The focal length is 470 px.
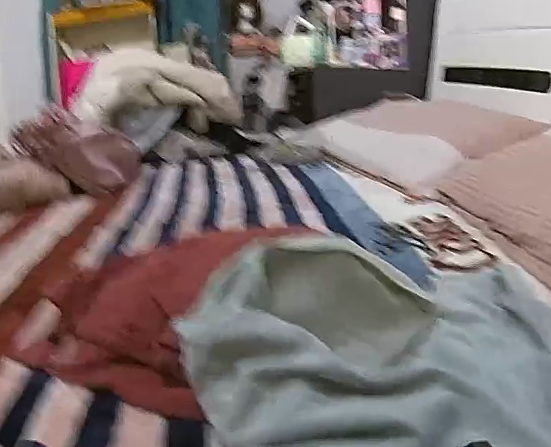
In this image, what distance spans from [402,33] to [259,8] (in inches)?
65.65

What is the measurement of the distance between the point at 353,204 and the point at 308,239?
53.6 cm

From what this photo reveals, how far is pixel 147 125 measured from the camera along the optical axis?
71.19 inches

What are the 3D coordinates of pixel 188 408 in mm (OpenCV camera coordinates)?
(-62, 131, 313)

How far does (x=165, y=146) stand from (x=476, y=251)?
1.51m

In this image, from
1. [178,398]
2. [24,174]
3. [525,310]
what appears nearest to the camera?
[178,398]

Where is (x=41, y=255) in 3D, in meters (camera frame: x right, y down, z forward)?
(-0.365, 0.040, 0.671)

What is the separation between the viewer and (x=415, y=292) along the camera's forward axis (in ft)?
1.27

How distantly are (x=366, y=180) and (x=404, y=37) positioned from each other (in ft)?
2.59

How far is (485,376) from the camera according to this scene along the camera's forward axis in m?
0.32

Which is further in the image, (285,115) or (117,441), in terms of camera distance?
(285,115)

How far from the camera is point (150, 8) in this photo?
258.0 centimetres

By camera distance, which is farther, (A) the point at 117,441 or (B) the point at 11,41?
(B) the point at 11,41

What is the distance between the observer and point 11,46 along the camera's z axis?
8.687ft

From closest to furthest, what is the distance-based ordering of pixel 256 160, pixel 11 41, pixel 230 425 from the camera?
pixel 230 425, pixel 256 160, pixel 11 41

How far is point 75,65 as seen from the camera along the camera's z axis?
2516mm

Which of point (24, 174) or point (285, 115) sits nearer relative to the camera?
point (24, 174)

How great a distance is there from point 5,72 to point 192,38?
4.194ft

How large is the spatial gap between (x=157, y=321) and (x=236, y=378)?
0.344 ft

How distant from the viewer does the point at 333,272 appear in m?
0.35

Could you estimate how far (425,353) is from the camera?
351mm

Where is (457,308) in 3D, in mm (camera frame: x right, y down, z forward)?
(172, 75, 415)

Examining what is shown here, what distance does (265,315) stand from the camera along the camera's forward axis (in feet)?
0.96
